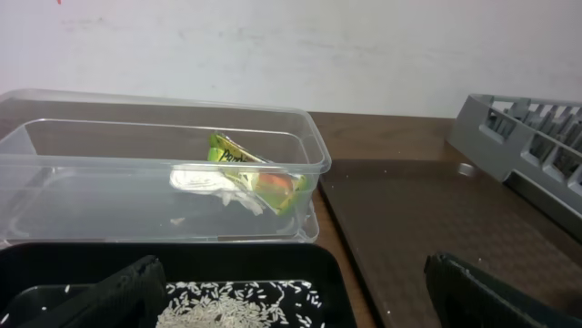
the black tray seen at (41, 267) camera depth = 23.3 centimetres
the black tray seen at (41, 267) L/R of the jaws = left
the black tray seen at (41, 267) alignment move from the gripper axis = 20.0 centimetres to the left; 10.4 centimetres down
